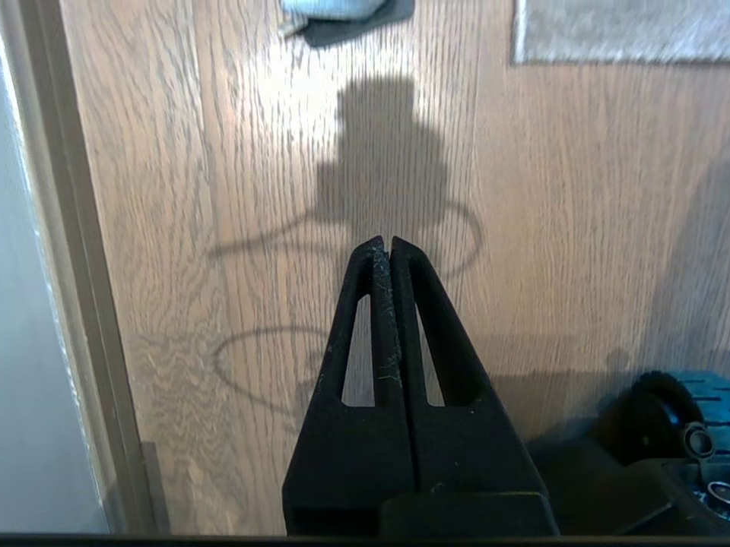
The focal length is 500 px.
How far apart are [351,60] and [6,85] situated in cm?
28.1

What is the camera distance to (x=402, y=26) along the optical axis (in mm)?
440

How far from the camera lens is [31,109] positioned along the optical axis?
1.289ft

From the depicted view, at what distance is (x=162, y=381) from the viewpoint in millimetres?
555

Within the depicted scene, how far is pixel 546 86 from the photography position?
461 millimetres

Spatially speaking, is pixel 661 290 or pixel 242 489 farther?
pixel 242 489

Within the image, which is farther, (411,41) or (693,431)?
(411,41)

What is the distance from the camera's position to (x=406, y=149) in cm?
47.7

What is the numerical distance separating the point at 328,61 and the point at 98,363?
1.221 ft

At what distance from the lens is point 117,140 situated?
46.4 cm

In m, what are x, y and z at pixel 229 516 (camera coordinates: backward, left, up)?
(-0.623, 0.174, -0.313)

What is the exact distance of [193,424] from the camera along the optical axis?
0.575 metres

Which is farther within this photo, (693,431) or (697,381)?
(697,381)

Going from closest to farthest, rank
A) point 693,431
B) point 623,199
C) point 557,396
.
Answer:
point 693,431 → point 623,199 → point 557,396

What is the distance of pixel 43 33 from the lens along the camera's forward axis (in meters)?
0.404

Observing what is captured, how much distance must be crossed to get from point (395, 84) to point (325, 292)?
216 mm

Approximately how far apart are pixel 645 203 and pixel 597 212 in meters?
0.047

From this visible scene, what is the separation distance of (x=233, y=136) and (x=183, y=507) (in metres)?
0.466

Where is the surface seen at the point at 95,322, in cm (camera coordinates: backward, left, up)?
(-48.4, 26.9, -4.9)

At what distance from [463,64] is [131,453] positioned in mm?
546

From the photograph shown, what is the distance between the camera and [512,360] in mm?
555

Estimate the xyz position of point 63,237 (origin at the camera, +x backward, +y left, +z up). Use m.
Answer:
(-0.432, 0.269, 0.032)

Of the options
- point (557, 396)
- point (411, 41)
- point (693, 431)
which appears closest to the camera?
point (693, 431)
